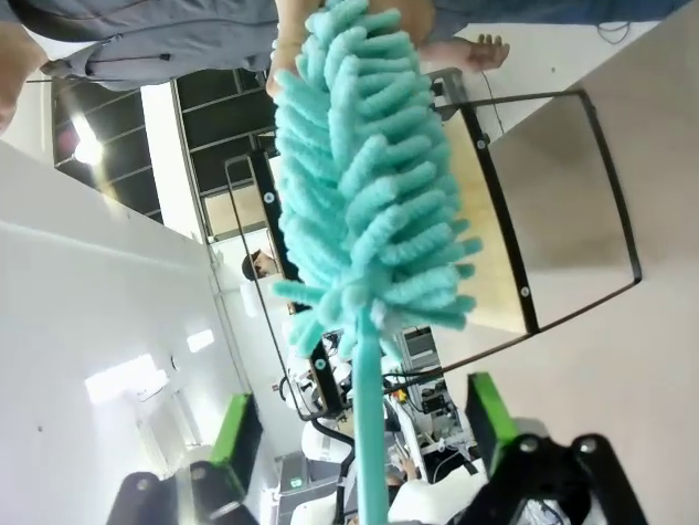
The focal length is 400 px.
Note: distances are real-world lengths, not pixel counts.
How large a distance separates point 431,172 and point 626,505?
4.60 inches

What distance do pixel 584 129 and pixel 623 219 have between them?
118mm

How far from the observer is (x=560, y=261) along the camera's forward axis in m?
0.586

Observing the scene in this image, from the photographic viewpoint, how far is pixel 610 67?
328 mm

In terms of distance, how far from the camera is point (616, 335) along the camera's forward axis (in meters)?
0.472

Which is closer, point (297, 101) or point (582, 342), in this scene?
point (297, 101)

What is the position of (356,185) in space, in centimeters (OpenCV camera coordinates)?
(0.2, -2.6, 13.3)

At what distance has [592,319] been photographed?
0.532 meters

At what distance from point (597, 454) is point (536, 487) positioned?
0.018 metres

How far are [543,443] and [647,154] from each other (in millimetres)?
384

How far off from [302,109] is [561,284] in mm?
598

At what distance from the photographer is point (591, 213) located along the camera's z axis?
0.467 m

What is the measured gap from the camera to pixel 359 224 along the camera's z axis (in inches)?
5.32

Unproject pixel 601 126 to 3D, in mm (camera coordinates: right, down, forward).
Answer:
(293, -160, 387)

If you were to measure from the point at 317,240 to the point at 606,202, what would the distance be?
1.450ft

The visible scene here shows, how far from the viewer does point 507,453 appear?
0.301ft

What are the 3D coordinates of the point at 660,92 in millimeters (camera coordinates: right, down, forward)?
(294, -163, 272)

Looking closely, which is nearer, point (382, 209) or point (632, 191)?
point (382, 209)

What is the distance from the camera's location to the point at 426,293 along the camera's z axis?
0.456ft

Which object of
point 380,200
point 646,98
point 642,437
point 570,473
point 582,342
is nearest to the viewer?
point 570,473

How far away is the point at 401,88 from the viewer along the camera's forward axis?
136 mm

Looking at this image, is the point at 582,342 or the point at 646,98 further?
the point at 582,342

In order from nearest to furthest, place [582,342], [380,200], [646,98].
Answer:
[380,200], [646,98], [582,342]
